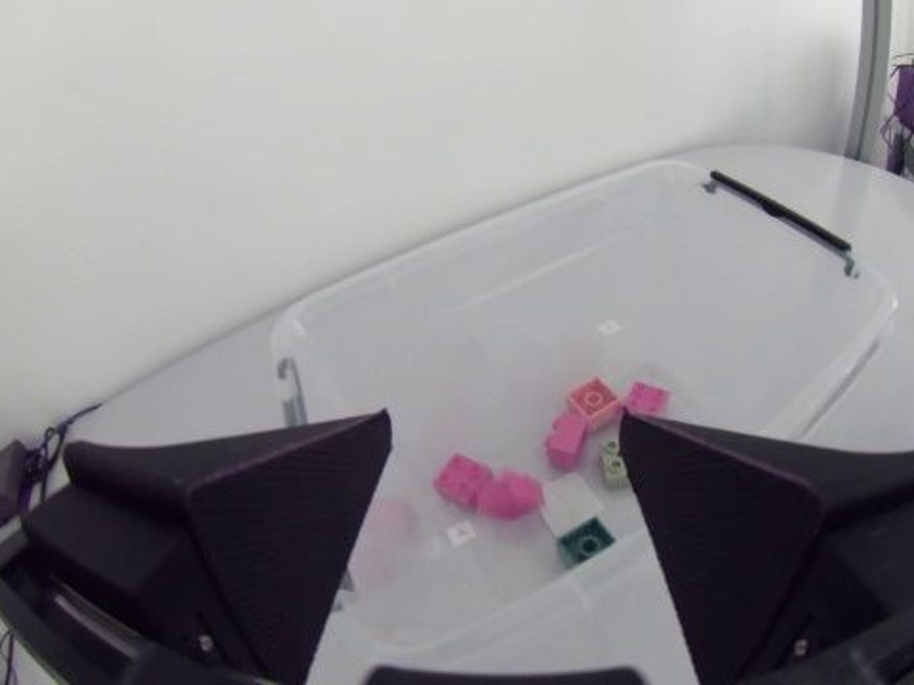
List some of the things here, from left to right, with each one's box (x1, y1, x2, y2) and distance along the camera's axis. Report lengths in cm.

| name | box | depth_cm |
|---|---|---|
| clear plastic bin | [272, 162, 895, 666] | 26.9 |
| pink toy block | [432, 453, 493, 508] | 29.0 |
| pink toy block | [476, 470, 543, 519] | 26.8 |
| pink toy block | [545, 411, 588, 470] | 29.4 |
| pink toy block | [567, 377, 619, 432] | 32.7 |
| pink toy block | [623, 382, 670, 415] | 31.5 |

